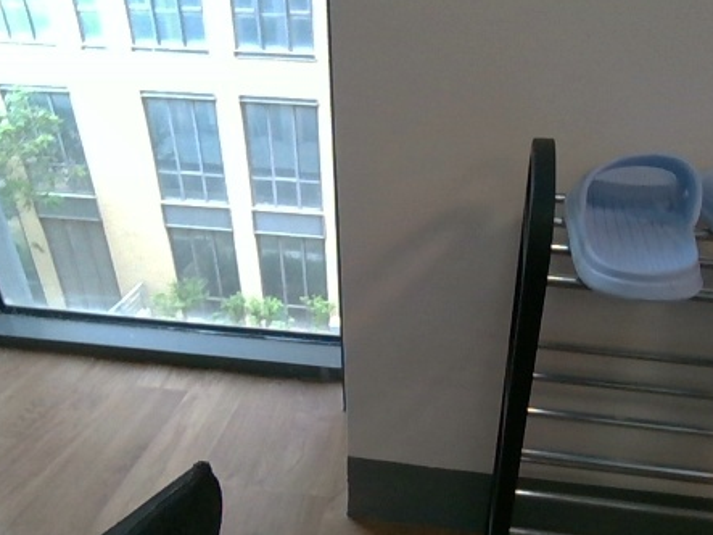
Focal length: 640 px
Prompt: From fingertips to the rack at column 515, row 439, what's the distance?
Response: 39.6 cm.

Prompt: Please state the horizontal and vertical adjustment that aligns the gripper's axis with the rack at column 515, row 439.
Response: Right 6.6 cm and down 23.4 cm.

